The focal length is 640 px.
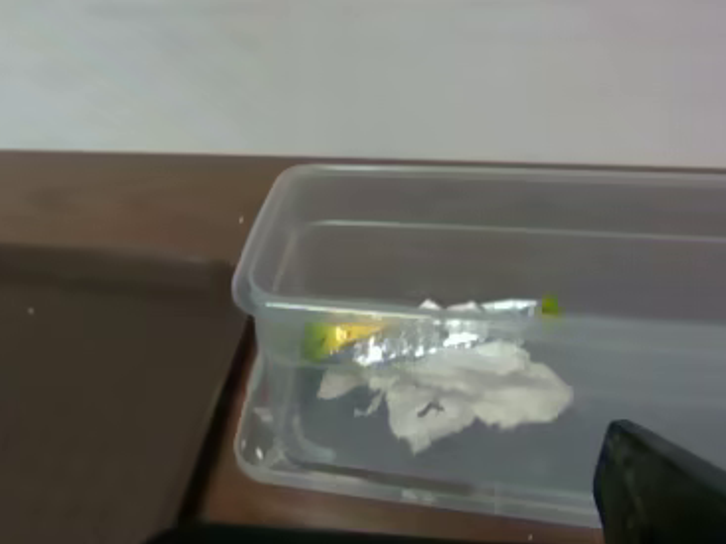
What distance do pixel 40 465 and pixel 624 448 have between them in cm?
28.6

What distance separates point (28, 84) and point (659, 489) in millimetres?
640

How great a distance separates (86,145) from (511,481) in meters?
0.506

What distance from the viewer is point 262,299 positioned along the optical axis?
253mm

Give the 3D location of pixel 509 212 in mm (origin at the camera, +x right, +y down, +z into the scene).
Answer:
(72, -30, 339)

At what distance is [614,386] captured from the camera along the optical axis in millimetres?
274

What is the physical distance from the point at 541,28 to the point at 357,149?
178 mm

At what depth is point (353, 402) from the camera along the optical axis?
0.990 ft

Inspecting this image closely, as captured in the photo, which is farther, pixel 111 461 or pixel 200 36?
pixel 200 36

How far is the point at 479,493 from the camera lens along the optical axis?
289 millimetres

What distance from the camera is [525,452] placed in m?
0.295

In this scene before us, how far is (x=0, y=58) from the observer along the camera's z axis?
0.559m

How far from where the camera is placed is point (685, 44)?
524 millimetres

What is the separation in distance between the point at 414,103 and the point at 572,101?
5.02 inches

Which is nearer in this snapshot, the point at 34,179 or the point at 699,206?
the point at 699,206

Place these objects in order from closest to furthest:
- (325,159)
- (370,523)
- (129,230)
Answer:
(370,523) < (129,230) < (325,159)

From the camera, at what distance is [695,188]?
33.5 cm

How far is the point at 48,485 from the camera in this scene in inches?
11.20

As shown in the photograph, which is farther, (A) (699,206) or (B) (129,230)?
(B) (129,230)

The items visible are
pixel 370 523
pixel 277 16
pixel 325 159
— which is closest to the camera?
pixel 370 523

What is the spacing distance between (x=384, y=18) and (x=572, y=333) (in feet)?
1.175

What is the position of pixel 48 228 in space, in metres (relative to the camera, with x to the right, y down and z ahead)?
(-0.252, -0.035, 0.483)

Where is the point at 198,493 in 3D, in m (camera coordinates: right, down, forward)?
(-0.075, 0.101, 0.288)
